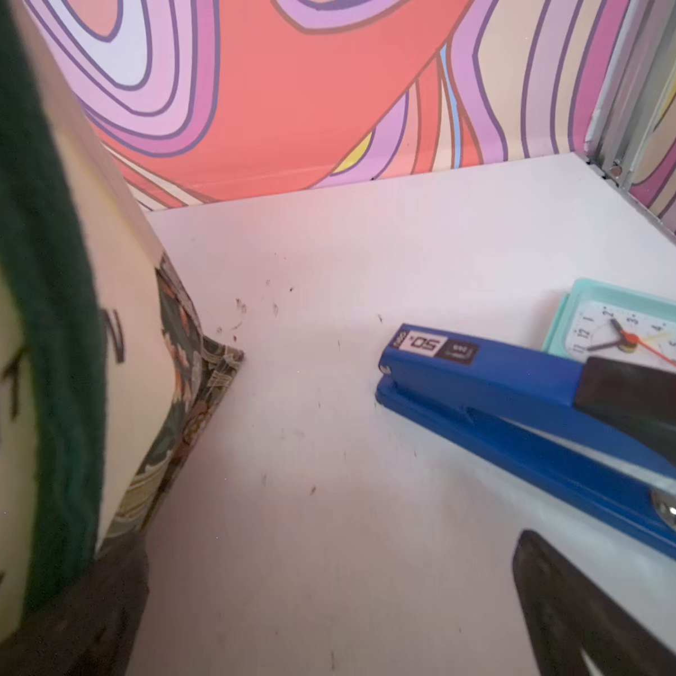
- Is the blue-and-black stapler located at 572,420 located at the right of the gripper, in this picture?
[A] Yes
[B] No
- [A]
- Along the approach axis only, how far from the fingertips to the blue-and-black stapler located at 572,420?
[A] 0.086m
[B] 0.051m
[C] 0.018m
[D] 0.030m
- [B]
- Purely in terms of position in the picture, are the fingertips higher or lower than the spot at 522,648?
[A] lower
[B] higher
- [B]
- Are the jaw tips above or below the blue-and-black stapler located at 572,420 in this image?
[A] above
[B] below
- [B]
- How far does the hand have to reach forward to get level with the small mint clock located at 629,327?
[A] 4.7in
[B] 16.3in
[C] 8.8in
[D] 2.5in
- [A]
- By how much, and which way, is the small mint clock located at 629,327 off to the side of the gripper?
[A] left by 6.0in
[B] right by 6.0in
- [B]
